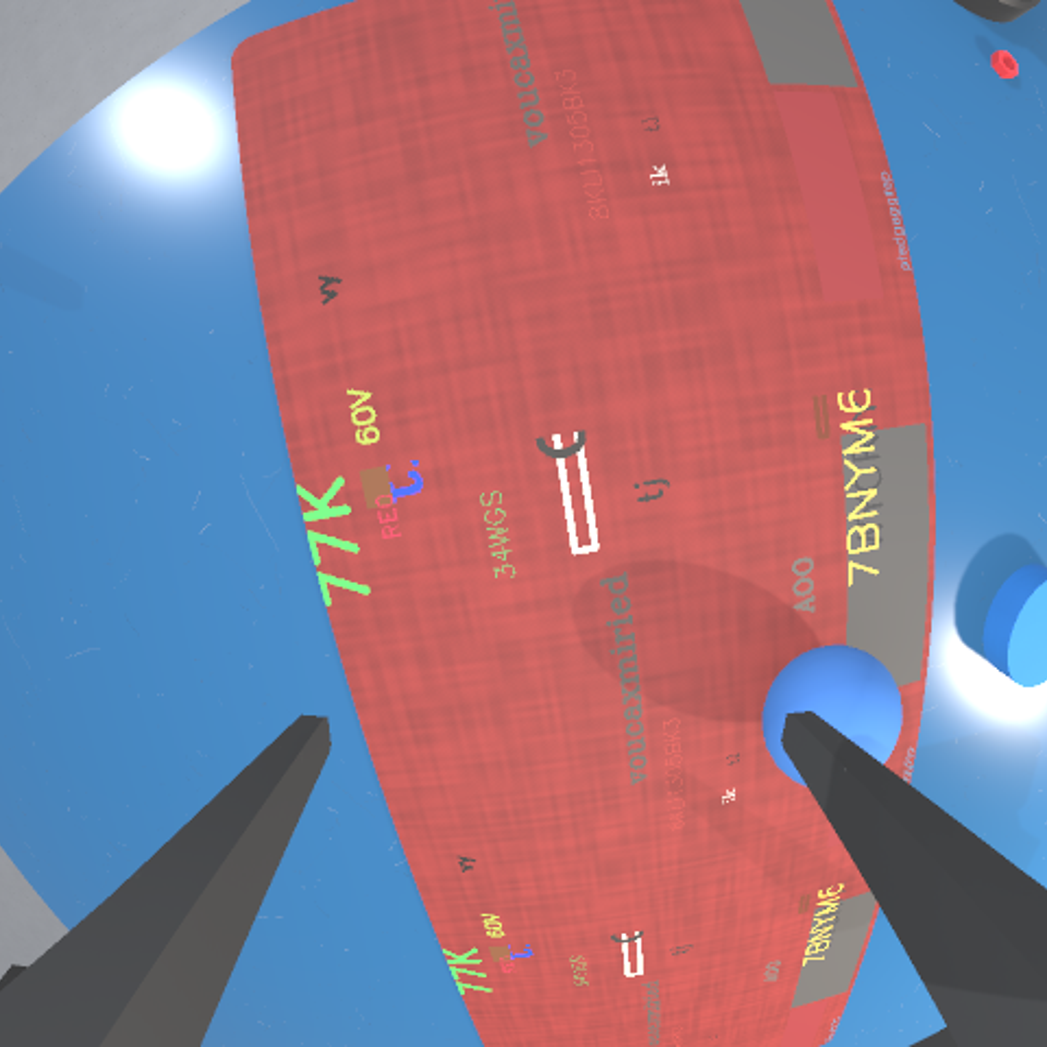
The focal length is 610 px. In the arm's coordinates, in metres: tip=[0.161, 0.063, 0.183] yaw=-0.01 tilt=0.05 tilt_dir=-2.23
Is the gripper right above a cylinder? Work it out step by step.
Cylinder: at (1032, 624)
Going straight down, the gripper lands at: (550, 566)
Error right in the image ≈ 0.225 m
Error up in the image ≈ -0.025 m
Image right, in the arm's axes = (cos(yaw), sin(yaw)) = (cos(-0.01), sin(-0.01)) = (1.000, -0.010)
Image up, in the arm's axes = (-sin(yaw), cos(yaw)) = (0.010, 1.000)
Move = error right × image right + error up × image up = 0.225 × (1.000, -0.010) + (-0.025) × (0.010, 1.000) = (0.225, -0.027) m
New position = tip + move = (0.161, 0.063) + (0.225, -0.027) = (0.386, 0.036) m
Distance to move = √(0.225² + (-0.027)²) = 0.227 m
Lined up (within 0.02 m)? 0.227 ≥ 0.02, so no
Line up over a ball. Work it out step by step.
Ball: at (838, 699)
Going straight down, the gripper lands at: (550, 566)
Error right in the image ≈ 0.100 m
Error up in the image ≈ -0.034 m
Image right, in the arm's axes = (cos(yaw), sin(yaw)) = (cos(-0.01), sin(-0.01)) = (1.000, -0.010)
Image up, in the arm's axes = (-sin(yaw), cos(yaw)) = (0.010, 1.000)
Move = error right × image right + error up × image up = 0.100 × (1.000, -0.010) + (-0.034) × (0.010, 1.000) = (0.100, -0.035) m
New position = tip + move = (0.161, 0.063) + (0.100, -0.035) = (0.261, 0.028) m
Distance to move = √(0.100² + (-0.035)²) = 0.106 m
Already lined up (within 0.02 m)? 0.106 ≥ 0.02, so no
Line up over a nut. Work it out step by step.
Nut: at (1004, 66)
Going straight down, the gripper lands at: (550, 566)
Error right in the image ≈ 0.219 m
Error up in the image ≈ 0.238 m
Image right, in the arm's axes = (cos(yaw), sin(yaw)) = (cos(-0.01), sin(-0.01)) = (1.000, -0.010)
Image up, in the arm's axes = (-sin(yaw), cos(yaw)) = (0.010, 1.000)
Move = error right × image right + error up × image up = 0.219 × (1.000, -0.010) + 0.238 × (0.010, 1.000) = (0.221, 0.236) m
New position = tip + move = (0.161, 0.063) + (0.221, 0.236) = (0.382, 0.299) m
Distance to move = √(0.221² + 0.236²) = 0.323 m
Already lined up (within 0.02 m)? 0.323 ≥ 0.02, so no
